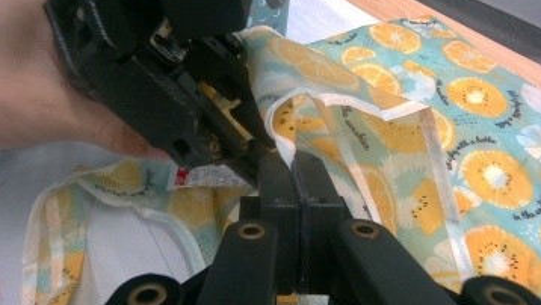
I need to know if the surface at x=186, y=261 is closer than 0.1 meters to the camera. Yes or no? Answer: No
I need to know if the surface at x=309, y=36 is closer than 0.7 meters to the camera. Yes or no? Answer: Yes
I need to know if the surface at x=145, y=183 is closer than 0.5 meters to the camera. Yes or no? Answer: Yes
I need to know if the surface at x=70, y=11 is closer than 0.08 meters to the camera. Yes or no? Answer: No
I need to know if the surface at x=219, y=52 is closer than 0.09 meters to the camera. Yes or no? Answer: No
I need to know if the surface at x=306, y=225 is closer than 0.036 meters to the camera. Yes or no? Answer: No
